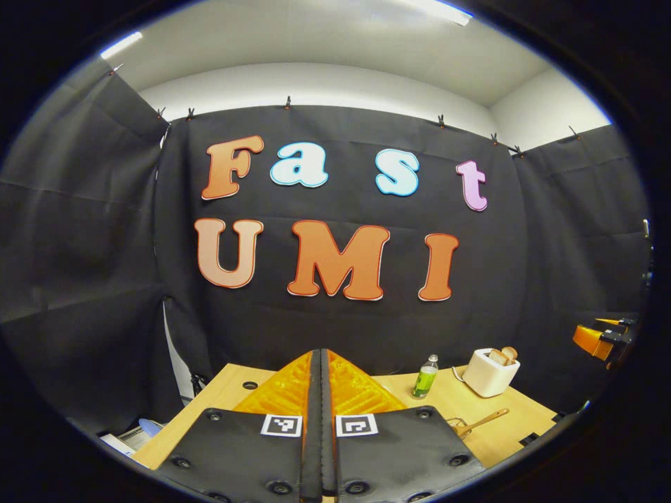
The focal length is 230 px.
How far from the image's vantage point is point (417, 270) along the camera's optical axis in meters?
0.840

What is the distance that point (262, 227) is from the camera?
82.0 centimetres

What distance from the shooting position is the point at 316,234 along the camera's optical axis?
0.811 meters

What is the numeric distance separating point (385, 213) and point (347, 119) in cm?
51.2

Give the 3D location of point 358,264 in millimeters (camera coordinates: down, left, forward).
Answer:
(54, -87, 817)

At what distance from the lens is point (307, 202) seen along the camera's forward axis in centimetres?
82.4

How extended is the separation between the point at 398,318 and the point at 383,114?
101.5cm

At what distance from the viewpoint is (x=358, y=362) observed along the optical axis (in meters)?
0.828

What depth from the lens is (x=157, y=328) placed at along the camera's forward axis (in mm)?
735

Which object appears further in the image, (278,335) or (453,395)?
(278,335)

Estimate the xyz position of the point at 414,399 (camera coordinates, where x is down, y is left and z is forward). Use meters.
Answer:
(0.565, -0.281, 0.564)

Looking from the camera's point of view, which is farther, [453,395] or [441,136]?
[441,136]

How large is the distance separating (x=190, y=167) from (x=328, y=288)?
892 mm

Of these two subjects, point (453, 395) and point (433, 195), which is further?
point (433, 195)

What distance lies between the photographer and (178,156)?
80.3cm

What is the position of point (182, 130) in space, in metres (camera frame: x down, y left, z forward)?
(-0.728, 0.776, 0.797)

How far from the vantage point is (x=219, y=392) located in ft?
1.799

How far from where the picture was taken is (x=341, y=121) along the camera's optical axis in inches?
32.34

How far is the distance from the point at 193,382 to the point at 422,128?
1.942 metres

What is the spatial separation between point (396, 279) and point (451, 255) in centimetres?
27.1

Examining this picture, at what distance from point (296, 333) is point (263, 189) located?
0.668 meters
